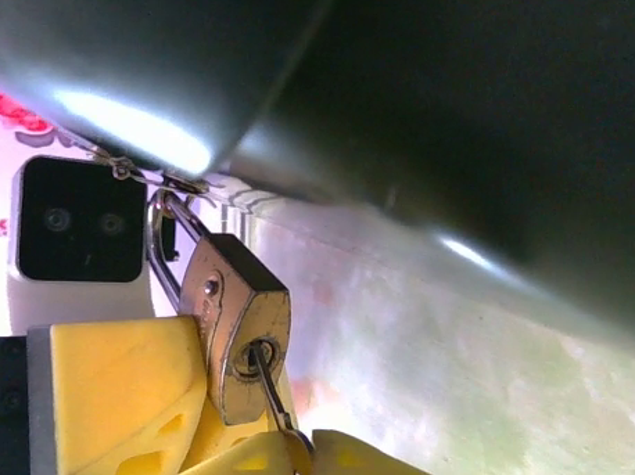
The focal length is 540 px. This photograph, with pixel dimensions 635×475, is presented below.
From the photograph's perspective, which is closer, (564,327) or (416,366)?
(564,327)

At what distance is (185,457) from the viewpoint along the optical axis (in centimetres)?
11.9

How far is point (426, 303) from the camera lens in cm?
22.2

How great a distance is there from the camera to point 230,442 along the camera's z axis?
11.5 cm

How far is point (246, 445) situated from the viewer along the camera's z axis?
0.083 metres

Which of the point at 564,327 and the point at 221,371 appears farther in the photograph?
the point at 564,327

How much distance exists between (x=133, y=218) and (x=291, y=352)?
7.91 inches

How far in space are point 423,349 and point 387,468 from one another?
15.0 centimetres

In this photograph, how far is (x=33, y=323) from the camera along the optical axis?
176 millimetres

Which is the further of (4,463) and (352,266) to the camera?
(352,266)

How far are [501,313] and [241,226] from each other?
34.4 centimetres

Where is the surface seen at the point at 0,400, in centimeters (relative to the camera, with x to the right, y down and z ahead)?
(-8.9, 4.6, 14.5)

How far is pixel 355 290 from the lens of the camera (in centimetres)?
28.2

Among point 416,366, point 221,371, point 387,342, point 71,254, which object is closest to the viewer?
point 221,371

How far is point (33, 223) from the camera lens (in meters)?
0.167

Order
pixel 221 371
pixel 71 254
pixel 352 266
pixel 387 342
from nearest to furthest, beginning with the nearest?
1. pixel 221 371
2. pixel 71 254
3. pixel 387 342
4. pixel 352 266

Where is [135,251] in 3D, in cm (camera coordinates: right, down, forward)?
(-6.4, 0.5, 18.6)

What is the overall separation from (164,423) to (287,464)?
0.037 meters

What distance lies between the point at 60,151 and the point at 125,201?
614mm

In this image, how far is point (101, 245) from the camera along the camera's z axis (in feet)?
0.588

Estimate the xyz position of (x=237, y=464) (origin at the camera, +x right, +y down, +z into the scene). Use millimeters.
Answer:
(-12, 33, 77)

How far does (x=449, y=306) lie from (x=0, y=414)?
15.4cm

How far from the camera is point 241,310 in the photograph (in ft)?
0.310
